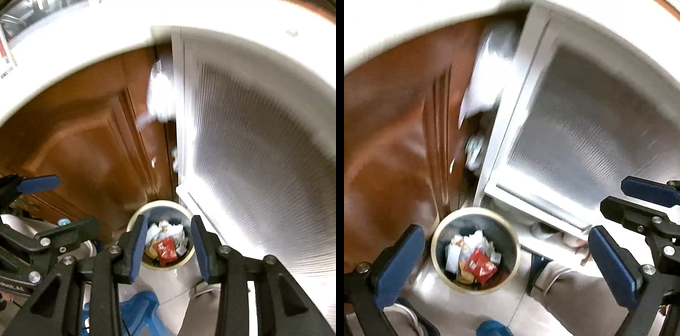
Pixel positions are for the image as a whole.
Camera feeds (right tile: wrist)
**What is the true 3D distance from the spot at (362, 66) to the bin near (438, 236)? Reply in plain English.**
Roughly 18.1in in a straight line.

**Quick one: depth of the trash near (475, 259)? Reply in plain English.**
Approximately 22.1in.

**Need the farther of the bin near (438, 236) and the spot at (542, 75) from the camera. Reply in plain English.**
The bin near (438, 236) sits farther back.

